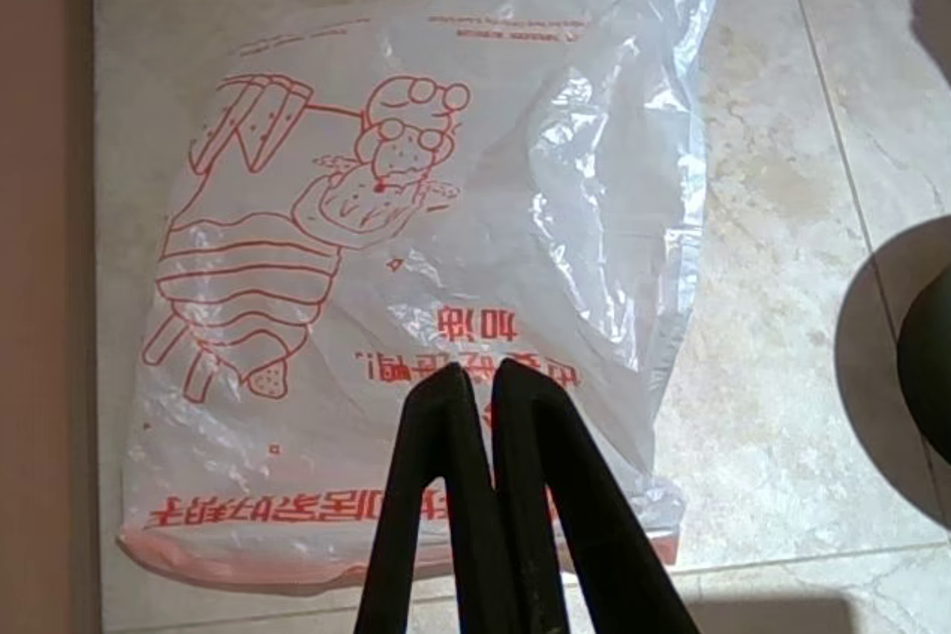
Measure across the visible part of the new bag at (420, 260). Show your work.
Actual span ~ 36.8 cm
Edges: (163, 240), (695, 283)
Span in the image = sqrt((695 - 163)**2 + (283 - 240)**2) = 534 px
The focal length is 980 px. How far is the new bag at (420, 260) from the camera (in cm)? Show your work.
Distance = focal length * actual span / span in the image = 980 * 36.8 / 534 = 67.5 cm
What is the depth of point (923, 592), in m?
0.707
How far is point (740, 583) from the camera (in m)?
0.707
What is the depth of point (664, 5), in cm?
61.1
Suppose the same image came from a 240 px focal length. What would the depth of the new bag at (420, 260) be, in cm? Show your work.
Distance = focal length * actual span / span in the image = 240 * 36.8 / 534 = 16.5 cm
